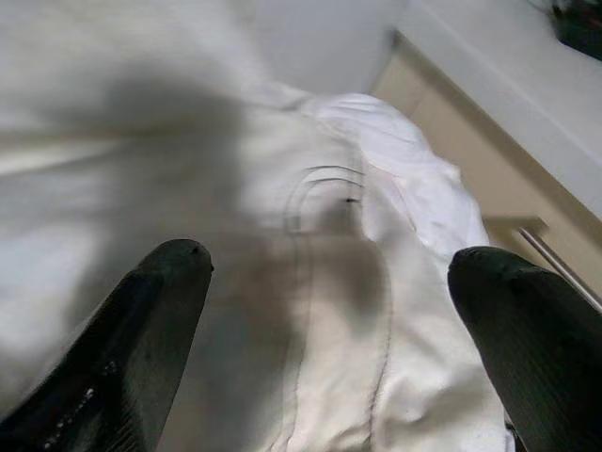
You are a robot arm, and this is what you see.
I need to know which of the spot at pixel (355, 203) and the spot at pixel (124, 372) is farther from the camera.
the spot at pixel (355, 203)
Report the depth value at the spot at pixel (54, 396). In centimetres, please.
5 centimeters
How far is the spot at pixel (463, 254) from the spot at pixel (54, 396)? In centimetres, please.
9 centimeters
The spot at pixel (161, 410) or the spot at pixel (463, 254), which one's closer?
the spot at pixel (161, 410)
Depth of the spot at pixel (415, 176) from the viewer? In centimetres, please.
26 centimeters
Estimate how far the spot at pixel (415, 176) lies from the spot at pixel (161, 410) in the physical scene. In centimetres, please.
22 centimeters
Tell me the distance from the viewpoint to the spot at pixel (563, 344). In centimetres, please.
6 centimeters
